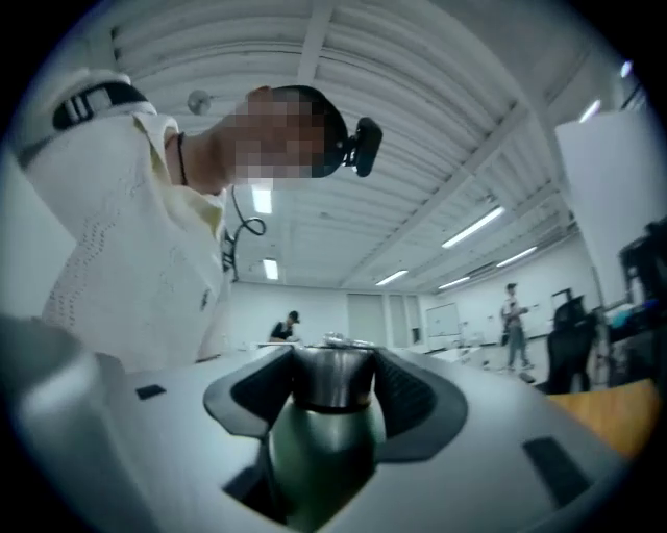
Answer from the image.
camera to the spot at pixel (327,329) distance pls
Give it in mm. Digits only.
4139
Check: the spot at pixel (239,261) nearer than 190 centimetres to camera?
Nope
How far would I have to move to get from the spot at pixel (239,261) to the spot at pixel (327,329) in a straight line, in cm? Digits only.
286.3
